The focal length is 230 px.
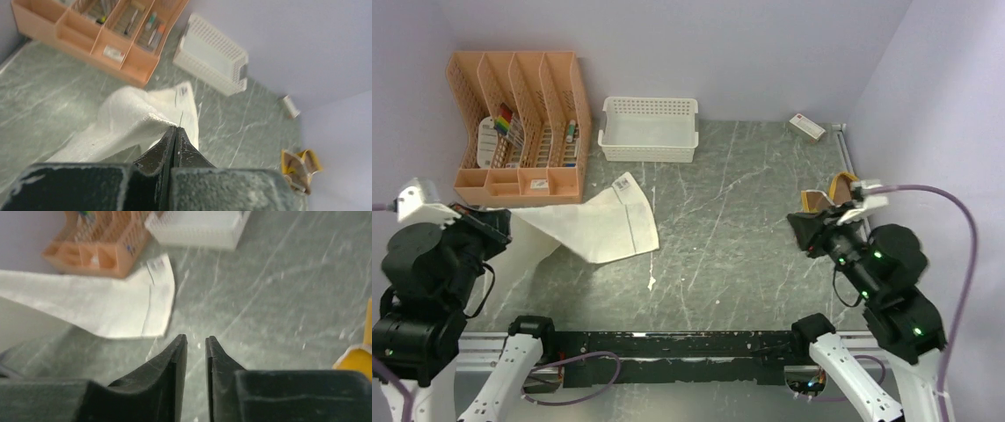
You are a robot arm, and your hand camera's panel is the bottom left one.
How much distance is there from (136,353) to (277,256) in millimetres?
441

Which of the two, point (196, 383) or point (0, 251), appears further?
point (0, 251)

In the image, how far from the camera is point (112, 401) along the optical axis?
0.037 meters

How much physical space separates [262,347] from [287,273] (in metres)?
0.203

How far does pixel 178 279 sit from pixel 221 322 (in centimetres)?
20.1

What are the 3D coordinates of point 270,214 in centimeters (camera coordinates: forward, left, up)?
(66.2, -25.2, 30.5)

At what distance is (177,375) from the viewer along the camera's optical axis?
84 mm

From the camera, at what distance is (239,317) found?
1.762 ft

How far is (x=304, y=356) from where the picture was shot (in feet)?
1.457

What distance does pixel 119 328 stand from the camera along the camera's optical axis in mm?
658

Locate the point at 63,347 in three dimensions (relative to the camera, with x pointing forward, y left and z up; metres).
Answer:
(0.700, 0.354, -0.090)

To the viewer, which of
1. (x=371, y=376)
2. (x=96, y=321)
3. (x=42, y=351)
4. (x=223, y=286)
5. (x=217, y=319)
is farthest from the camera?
(x=42, y=351)

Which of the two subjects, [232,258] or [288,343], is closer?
[288,343]

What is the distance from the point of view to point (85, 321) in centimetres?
62.8

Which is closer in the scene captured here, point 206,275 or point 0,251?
point 206,275

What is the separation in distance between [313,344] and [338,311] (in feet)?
0.301

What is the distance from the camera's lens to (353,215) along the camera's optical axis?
55.7 cm

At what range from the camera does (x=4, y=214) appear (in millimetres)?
732

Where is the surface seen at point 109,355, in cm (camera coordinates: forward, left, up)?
(62.3, 19.8, -10.2)

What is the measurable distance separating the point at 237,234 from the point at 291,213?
17.7 centimetres

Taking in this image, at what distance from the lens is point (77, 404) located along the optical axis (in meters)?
0.033

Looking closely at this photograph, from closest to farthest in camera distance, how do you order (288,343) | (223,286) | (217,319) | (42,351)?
(288,343), (217,319), (223,286), (42,351)

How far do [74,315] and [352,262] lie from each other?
0.682 m
